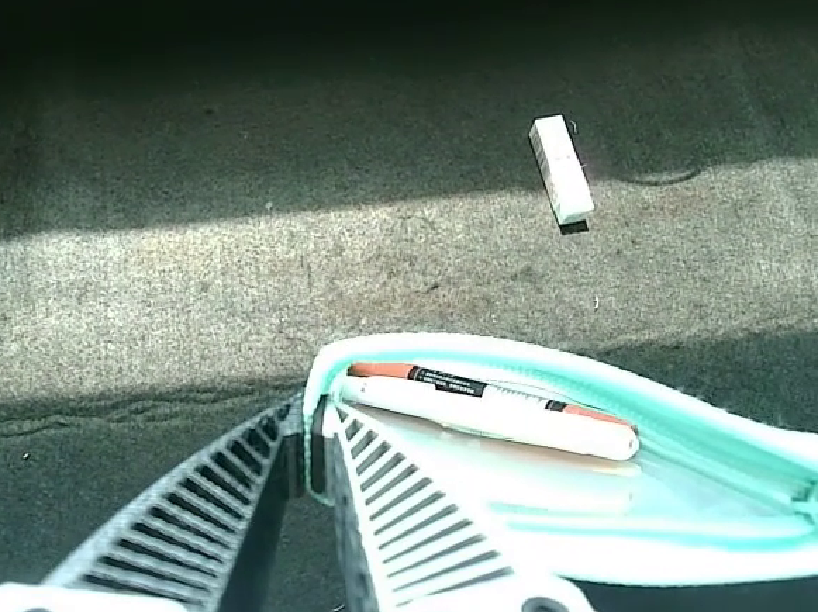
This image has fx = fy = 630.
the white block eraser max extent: 5.5 centimeters
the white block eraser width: 2.0 centimeters
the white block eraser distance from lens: 32.1 centimeters
